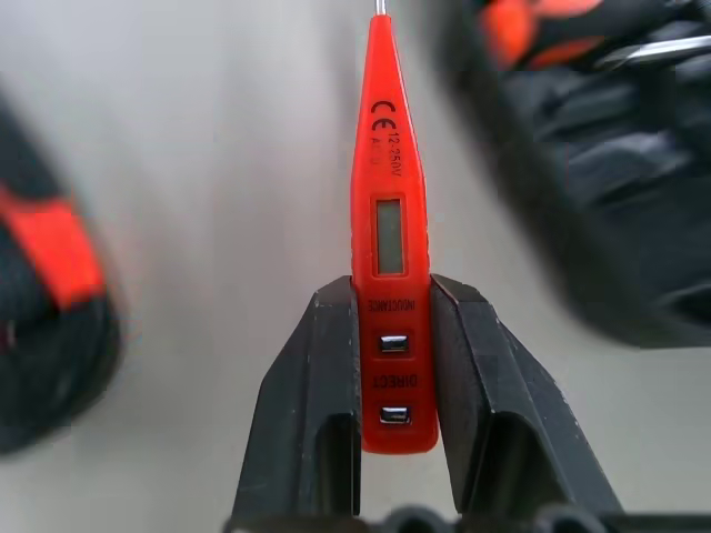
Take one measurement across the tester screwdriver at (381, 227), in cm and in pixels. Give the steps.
Actual size ≈ 1.5 cm
Edge pixels: (352, 229), (426, 225)
Size in the image = √((426 - 352)² + (229 - 225)²) = 74 px
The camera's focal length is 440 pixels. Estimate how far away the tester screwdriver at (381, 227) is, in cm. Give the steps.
Distance = focal length × actual size / size in the image = 440 × 1.5 / 74 = 8.9 cm
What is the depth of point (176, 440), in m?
0.094
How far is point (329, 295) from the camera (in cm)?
8.4
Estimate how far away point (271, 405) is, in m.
0.062
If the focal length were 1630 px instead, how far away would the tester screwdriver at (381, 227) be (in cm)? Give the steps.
Distance = focal length × actual size / size in the image = 1630 × 1.5 / 74 = 33.0 cm
